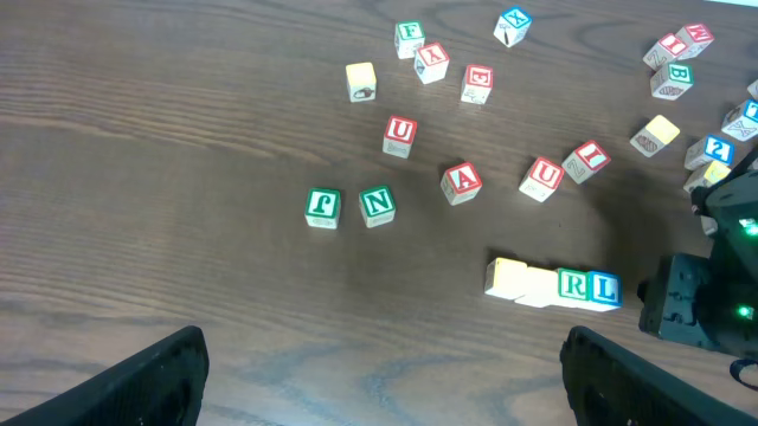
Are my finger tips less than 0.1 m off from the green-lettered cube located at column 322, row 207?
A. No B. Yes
A. No
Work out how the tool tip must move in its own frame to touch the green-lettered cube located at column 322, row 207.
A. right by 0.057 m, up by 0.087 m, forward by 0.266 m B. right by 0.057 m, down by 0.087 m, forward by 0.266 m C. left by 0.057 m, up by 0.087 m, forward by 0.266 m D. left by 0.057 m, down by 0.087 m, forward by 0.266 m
D. left by 0.057 m, down by 0.087 m, forward by 0.266 m
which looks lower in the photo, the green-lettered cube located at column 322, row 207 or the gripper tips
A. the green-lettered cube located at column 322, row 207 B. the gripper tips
B. the gripper tips
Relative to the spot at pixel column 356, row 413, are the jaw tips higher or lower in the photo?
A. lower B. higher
B. higher
